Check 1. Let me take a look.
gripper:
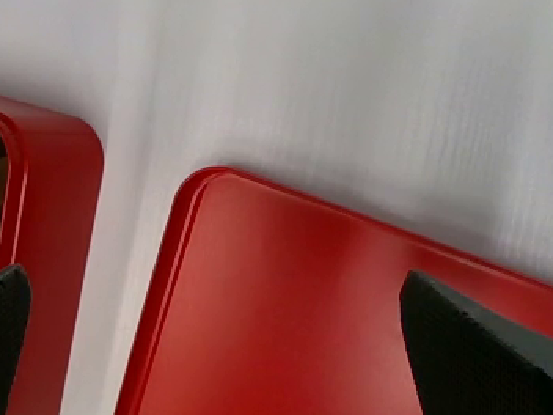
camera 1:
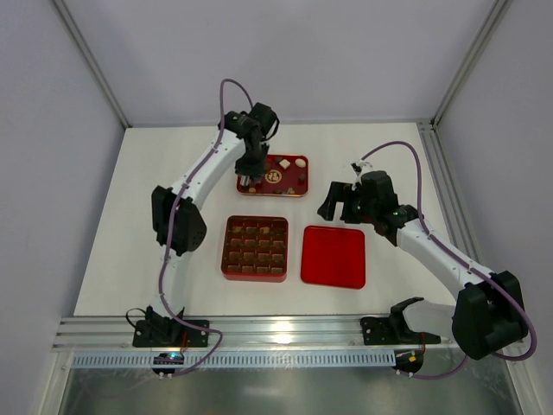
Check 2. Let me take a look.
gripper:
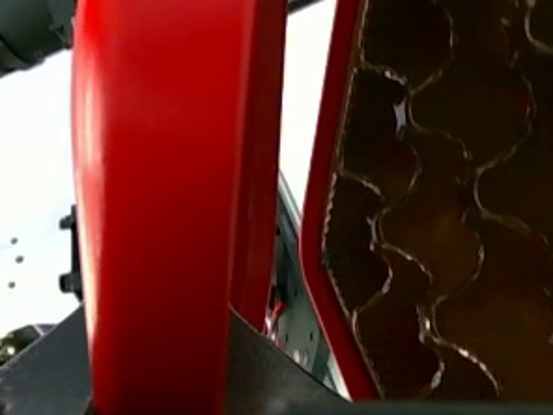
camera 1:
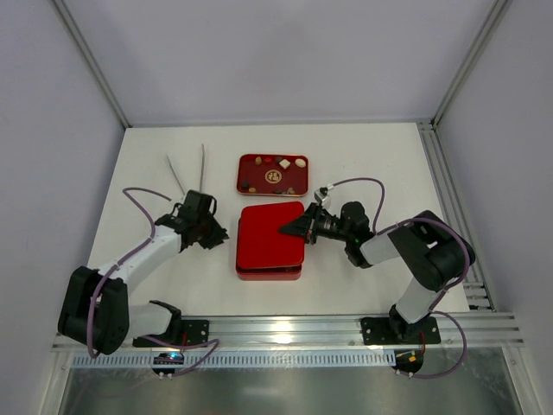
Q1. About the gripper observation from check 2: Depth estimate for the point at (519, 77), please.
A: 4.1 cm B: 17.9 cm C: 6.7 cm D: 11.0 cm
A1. B: 17.9 cm

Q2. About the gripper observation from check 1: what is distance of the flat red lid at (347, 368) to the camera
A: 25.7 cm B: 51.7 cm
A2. A: 25.7 cm

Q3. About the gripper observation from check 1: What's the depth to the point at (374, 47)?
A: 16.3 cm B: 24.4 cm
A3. B: 24.4 cm

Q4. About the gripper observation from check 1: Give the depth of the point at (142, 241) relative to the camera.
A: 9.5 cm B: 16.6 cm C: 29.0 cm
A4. C: 29.0 cm

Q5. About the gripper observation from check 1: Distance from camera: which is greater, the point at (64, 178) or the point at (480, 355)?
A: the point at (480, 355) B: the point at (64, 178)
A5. B: the point at (64, 178)

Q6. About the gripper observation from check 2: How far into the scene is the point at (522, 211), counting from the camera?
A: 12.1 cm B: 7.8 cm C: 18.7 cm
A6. C: 18.7 cm

